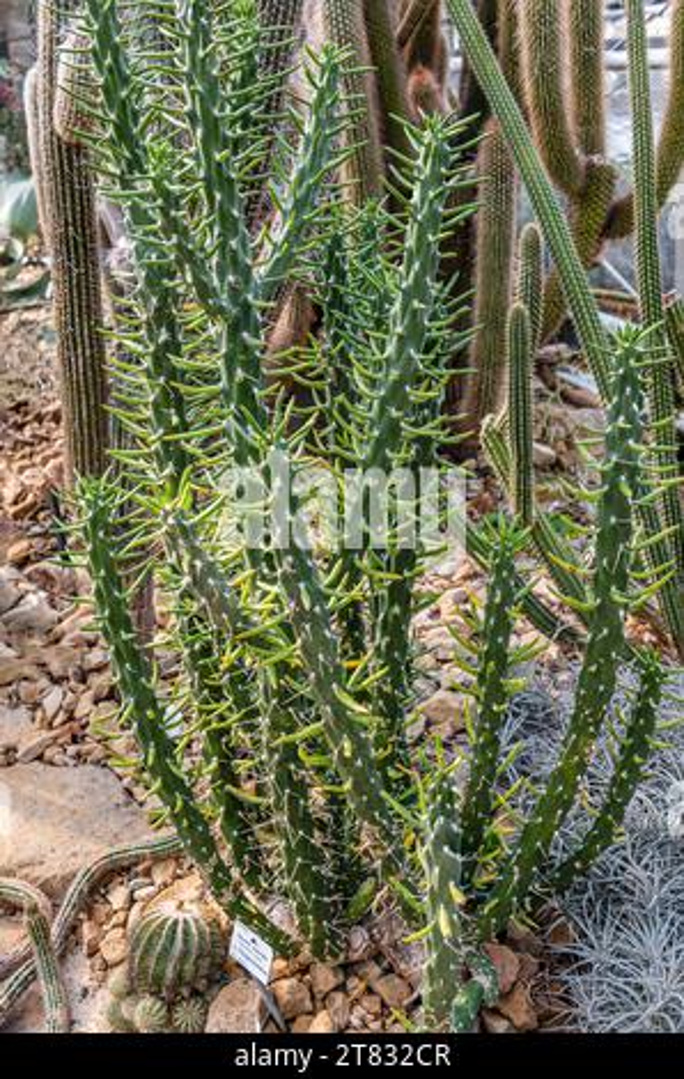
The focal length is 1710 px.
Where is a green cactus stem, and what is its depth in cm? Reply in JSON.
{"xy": [600, 641], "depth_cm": 168.3}
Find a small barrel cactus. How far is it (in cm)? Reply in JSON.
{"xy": [175, 949], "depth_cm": 195.3}
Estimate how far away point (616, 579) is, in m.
1.647
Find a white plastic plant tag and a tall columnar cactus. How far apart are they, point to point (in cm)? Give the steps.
White plastic plant tag: at (251, 953), depth ≈ 190.6 cm
Tall columnar cactus: at (492, 274), depth ≈ 301.3 cm
Gap in the image plane ≈ 99.8 cm
Depth gap = 301.3 - 190.6 = 110.7 cm
Total distance = √(gap in the image plane² + depth gap²) = √(99.8² + 110.7²) = 149.0 cm
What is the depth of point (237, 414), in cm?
165.6
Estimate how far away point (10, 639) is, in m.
2.785
